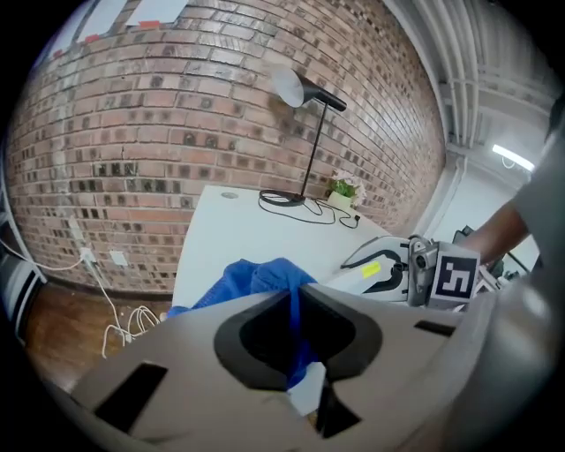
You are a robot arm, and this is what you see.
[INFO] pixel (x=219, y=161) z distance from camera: 43.0 centimetres
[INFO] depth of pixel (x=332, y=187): 69.0 centimetres
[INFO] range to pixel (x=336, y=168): 68.0 centimetres
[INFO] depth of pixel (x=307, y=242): 31.6 centimetres
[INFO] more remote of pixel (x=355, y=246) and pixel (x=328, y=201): pixel (x=328, y=201)
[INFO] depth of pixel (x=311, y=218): 45.5 centimetres
